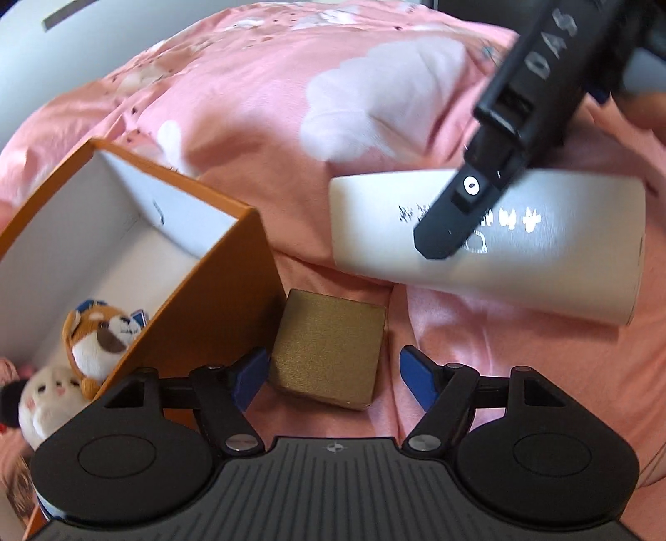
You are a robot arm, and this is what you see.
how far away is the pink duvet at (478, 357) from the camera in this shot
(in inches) approximately 5.9 in
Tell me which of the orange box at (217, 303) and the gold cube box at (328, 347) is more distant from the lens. the gold cube box
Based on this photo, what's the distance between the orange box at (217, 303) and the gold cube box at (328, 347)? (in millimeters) approximately 61 mm
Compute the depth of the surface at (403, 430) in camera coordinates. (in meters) approximately 0.167 m
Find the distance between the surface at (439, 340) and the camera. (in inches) approximately 6.4 in
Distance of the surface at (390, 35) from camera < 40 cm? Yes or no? yes
